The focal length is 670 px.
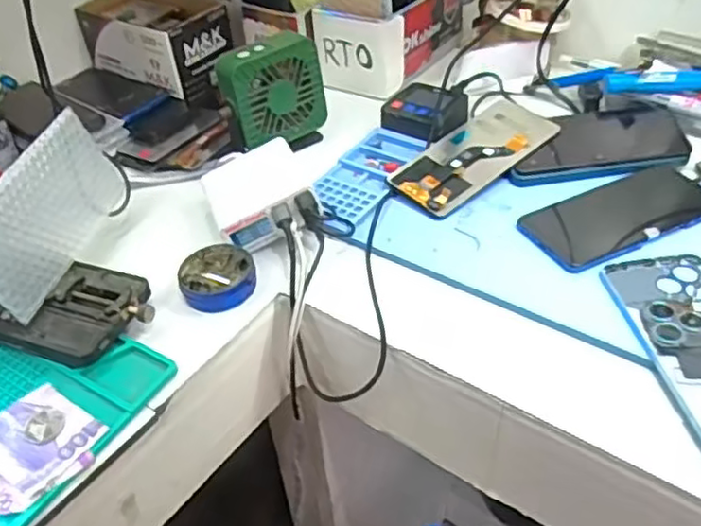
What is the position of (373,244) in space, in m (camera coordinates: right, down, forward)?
(0.019, -0.015, 0.558)

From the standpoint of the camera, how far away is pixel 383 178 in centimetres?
63.8

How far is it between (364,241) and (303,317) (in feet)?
0.278

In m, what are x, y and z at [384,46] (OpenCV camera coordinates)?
(0.037, -0.239, 0.742)

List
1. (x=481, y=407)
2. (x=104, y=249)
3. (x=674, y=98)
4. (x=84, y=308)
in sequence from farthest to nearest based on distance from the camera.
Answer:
(x=674, y=98)
(x=104, y=249)
(x=84, y=308)
(x=481, y=407)

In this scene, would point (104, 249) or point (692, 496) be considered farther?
point (104, 249)

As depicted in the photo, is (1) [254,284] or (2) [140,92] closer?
(1) [254,284]

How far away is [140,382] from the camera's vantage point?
1.531 ft

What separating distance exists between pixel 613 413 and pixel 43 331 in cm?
40.6

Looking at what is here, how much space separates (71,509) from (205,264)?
21.7 cm

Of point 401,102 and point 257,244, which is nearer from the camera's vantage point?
point 257,244

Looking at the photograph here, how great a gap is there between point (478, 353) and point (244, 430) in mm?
212

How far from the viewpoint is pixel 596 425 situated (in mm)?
434

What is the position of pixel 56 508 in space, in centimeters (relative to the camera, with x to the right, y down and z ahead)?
(-18.3, 15.2, 40.3)

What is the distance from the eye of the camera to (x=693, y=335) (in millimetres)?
463

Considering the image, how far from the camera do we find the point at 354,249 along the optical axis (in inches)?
22.68

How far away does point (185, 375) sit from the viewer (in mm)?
482

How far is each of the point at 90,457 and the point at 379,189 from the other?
34.0 cm

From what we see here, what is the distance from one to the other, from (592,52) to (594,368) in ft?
1.501

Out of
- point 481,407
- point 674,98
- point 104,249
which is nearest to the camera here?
point 481,407

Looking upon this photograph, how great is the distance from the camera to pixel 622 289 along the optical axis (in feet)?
1.642

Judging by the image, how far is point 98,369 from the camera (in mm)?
475

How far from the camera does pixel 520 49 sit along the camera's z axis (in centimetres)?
75.5
